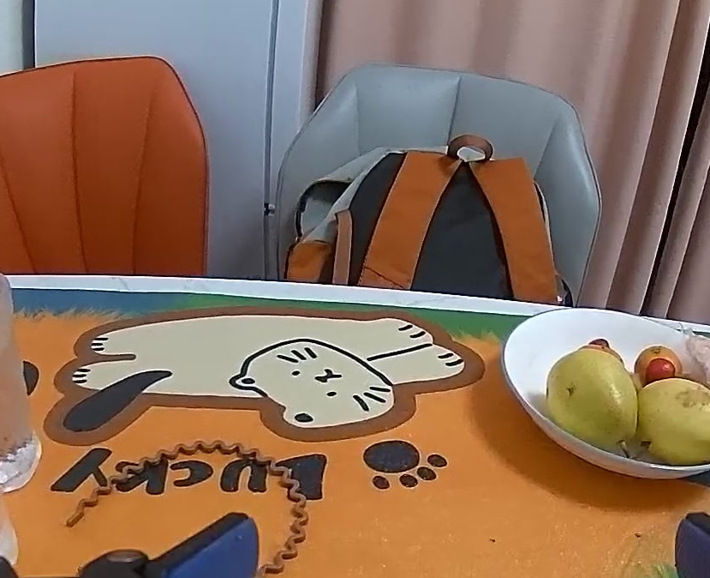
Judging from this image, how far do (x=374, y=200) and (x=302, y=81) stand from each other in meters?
0.383

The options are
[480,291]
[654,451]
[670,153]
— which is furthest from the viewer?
[670,153]

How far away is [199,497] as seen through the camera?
36.9 centimetres

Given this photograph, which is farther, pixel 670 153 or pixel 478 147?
pixel 670 153

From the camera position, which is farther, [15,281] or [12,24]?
[12,24]

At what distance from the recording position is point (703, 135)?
1513mm

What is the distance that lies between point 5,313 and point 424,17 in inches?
54.65

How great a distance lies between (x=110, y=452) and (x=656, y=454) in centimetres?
36.9

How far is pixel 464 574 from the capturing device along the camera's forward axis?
324 mm

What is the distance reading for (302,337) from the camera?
1.772 feet

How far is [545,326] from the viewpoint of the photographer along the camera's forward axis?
1.648 ft

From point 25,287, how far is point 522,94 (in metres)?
0.744

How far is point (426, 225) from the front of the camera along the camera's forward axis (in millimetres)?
835

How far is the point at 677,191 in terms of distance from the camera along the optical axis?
5.296 ft

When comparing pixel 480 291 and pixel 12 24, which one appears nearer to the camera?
pixel 480 291

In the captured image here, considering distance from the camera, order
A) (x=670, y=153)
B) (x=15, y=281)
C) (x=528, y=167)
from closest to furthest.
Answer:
1. (x=15, y=281)
2. (x=528, y=167)
3. (x=670, y=153)

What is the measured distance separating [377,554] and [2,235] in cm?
91.8

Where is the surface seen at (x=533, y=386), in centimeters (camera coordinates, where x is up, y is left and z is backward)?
(-7.1, -13.1, -45.1)

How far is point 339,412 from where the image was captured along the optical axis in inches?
17.81

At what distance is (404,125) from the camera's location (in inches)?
37.83

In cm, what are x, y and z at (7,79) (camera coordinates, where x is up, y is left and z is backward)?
(38.0, 62.6, -96.6)

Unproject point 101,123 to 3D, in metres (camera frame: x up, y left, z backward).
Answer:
(0.293, 0.448, -1.027)

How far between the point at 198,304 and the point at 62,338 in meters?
0.132
